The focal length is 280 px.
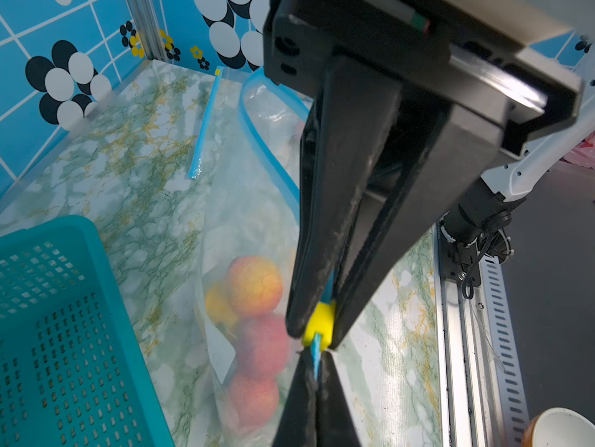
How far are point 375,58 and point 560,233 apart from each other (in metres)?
0.729

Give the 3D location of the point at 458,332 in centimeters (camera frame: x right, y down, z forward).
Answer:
(25.8, 16.2, 44.5)

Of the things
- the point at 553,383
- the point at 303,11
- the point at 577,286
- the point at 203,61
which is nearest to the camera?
the point at 303,11

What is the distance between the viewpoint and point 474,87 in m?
0.073

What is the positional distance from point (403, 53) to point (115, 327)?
1.139 feet

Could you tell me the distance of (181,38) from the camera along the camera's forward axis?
701mm

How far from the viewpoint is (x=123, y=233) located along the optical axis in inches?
18.43

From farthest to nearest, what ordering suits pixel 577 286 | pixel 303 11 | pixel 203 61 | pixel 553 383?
1. pixel 203 61
2. pixel 577 286
3. pixel 553 383
4. pixel 303 11

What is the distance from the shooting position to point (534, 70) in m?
0.074

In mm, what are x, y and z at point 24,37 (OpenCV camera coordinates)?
(-444, -284, 462)

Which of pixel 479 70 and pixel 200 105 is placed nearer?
pixel 479 70

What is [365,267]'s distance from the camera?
0.089m

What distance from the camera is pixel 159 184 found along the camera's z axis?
20.44 inches

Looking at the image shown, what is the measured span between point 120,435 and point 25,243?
0.770ft

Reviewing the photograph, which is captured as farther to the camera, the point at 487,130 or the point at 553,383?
the point at 553,383

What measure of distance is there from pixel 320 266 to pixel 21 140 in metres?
0.657

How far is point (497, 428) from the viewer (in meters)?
0.385

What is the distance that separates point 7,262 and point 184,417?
0.879ft

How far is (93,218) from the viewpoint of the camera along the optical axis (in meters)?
0.474

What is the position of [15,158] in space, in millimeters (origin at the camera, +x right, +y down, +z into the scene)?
(-487, -106, 503)

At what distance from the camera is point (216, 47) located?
700 mm

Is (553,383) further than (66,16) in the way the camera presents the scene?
No

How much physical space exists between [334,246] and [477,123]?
51 millimetres
